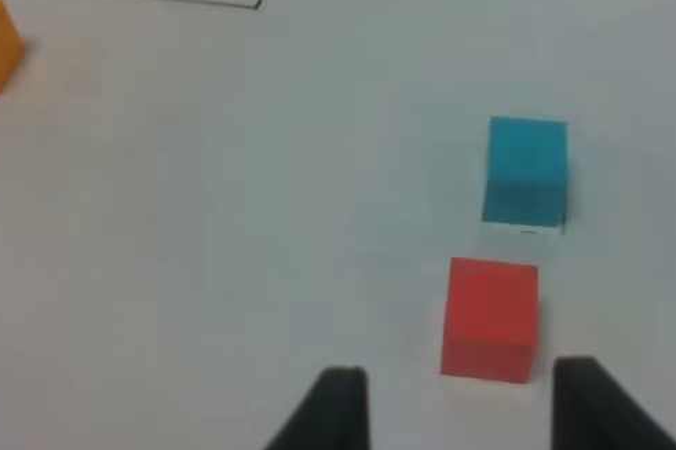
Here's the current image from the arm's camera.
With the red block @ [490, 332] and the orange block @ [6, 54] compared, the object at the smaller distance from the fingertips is the red block.
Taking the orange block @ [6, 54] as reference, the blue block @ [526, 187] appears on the right side in the photo.
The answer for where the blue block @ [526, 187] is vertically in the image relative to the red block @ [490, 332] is up.
